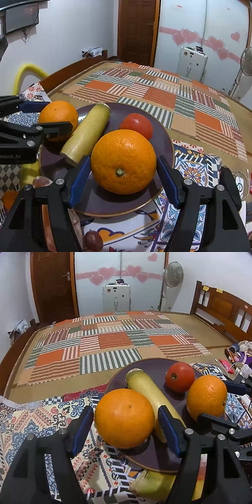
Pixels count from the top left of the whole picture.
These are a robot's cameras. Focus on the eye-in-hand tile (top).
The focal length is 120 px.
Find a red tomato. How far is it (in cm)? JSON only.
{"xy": [137, 125], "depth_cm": 14.8}
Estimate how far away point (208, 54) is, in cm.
117.3
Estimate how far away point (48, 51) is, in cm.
99.0
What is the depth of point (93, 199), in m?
0.115
